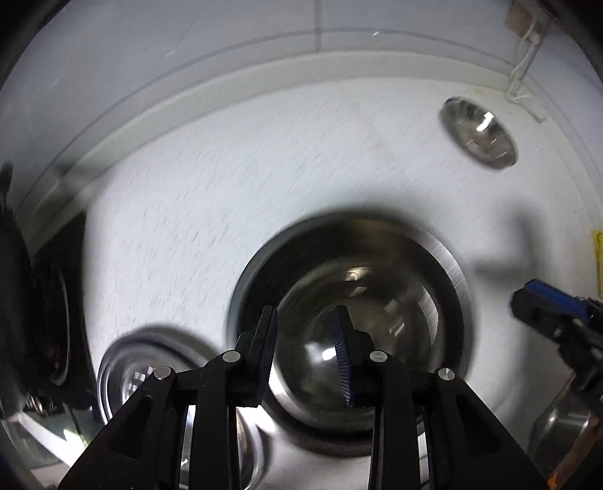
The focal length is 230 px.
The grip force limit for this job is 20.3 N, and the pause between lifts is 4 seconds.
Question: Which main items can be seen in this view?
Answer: Metal bowls, a pale counter, a tiled wall, a cable and black gripper parts

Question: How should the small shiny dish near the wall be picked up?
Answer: Grasp it gently by the rim and keep it level

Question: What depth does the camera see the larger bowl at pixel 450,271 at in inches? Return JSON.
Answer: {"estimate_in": 6.3}

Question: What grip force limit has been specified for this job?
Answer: 20.3 N

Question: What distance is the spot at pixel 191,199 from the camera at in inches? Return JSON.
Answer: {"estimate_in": 9.8}

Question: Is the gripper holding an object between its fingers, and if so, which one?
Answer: No object is clearly held; the fingers are apart above the large bowl

